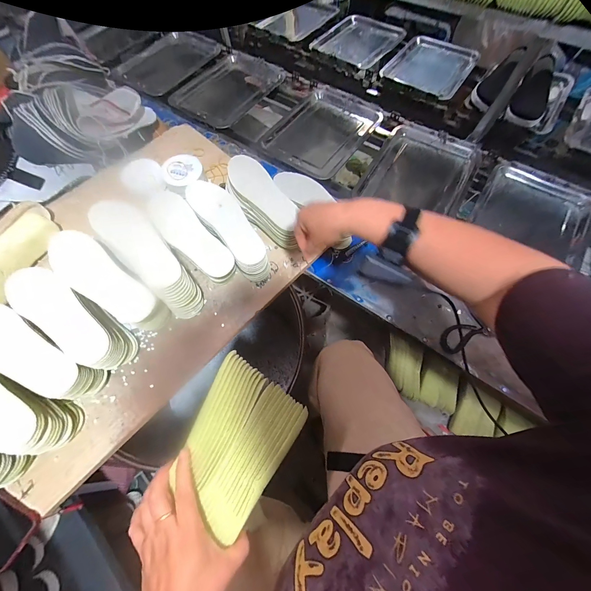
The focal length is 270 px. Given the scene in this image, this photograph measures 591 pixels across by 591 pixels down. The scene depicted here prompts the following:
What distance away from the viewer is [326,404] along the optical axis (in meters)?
0.60

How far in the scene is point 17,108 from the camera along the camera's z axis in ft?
2.04

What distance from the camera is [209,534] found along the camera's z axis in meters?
0.31

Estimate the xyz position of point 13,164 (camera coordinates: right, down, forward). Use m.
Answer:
(-0.694, -0.321, 0.658)

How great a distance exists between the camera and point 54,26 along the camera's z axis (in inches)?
34.33

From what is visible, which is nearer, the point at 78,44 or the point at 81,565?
the point at 81,565

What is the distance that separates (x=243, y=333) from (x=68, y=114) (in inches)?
31.17

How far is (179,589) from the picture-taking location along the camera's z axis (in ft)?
0.89

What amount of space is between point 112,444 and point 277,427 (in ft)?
1.16

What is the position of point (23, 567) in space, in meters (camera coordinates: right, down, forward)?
(-0.566, 0.564, 0.557)

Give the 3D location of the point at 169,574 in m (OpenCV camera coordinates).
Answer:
(-0.130, 0.290, 0.278)

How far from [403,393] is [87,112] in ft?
4.60

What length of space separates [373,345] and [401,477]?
0.95 metres

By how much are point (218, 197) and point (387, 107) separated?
855 millimetres

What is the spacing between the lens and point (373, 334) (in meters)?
1.17

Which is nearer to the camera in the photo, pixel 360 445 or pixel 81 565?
pixel 360 445

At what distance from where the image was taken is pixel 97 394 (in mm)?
533

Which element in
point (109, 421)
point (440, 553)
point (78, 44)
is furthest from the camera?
point (78, 44)

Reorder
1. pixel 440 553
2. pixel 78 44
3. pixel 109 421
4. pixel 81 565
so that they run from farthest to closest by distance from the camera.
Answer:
pixel 78 44 > pixel 81 565 > pixel 109 421 > pixel 440 553

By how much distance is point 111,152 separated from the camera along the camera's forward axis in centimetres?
72.7

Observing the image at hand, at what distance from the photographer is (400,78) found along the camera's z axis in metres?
1.03

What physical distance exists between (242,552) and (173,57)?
1599 millimetres

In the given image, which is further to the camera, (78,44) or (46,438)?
(78,44)
